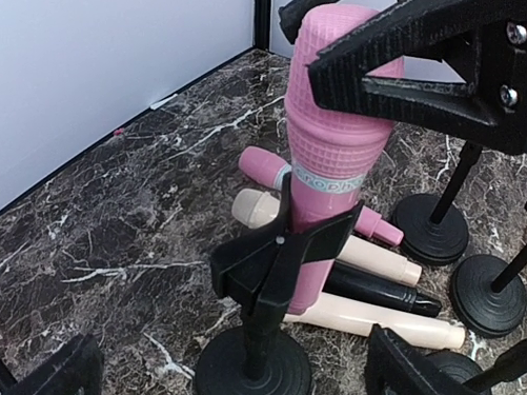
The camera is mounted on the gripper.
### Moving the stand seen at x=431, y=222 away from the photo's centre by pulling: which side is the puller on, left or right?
Right

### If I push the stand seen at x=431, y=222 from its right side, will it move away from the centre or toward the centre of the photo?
Toward the centre

